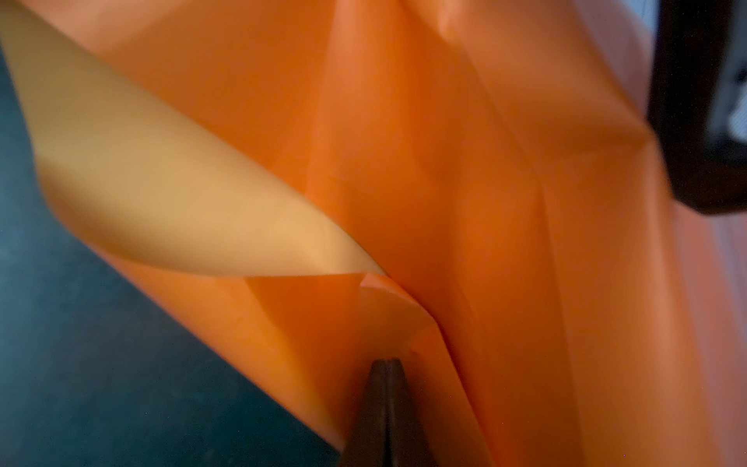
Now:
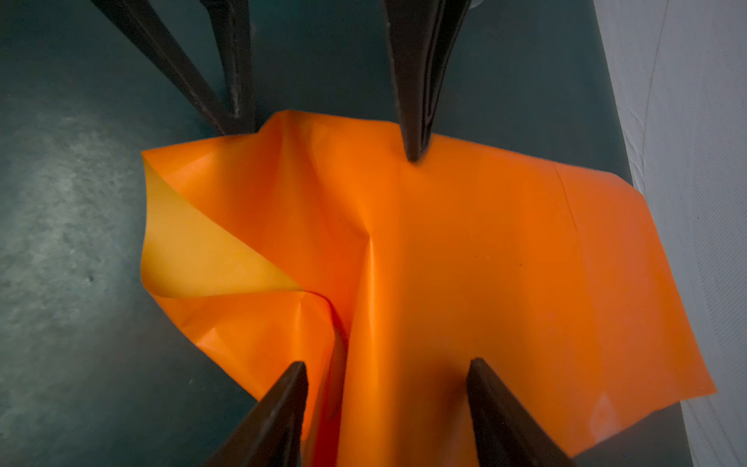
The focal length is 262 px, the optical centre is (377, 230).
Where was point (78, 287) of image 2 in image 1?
out of view
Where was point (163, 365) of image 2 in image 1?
[159, 437]
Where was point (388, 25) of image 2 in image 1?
moved
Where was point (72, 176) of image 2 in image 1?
out of view
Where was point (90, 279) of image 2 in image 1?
out of view
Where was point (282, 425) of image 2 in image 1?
on the gripper
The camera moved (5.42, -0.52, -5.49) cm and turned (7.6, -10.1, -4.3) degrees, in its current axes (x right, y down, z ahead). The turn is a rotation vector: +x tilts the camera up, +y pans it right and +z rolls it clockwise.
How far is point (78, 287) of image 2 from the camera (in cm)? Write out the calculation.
In image 1: out of view, so can't triangulate
Estimated depth ≈ 11.7 cm
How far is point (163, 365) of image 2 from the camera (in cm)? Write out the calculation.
In image 1: (159, 437)
Lens distortion: small, but non-square pixels can throw off triangulation
Estimated depth ≈ 12.4 cm
